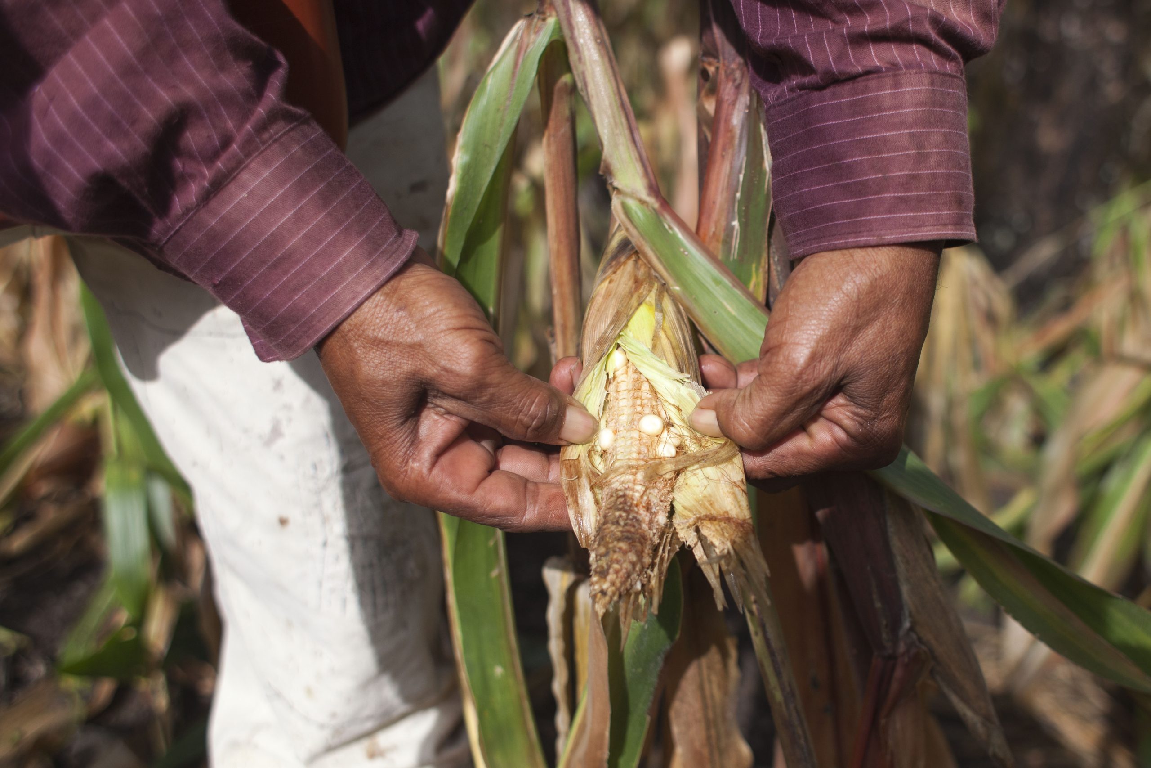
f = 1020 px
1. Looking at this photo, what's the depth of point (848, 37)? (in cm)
47.4 cm
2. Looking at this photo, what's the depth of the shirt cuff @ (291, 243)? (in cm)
46.7 cm
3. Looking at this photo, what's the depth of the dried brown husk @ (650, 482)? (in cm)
49.1 cm
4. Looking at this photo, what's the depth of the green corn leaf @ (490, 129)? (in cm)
59.2 cm
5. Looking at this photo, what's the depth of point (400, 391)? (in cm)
48.6 cm
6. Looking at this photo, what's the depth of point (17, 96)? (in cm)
44.1 cm
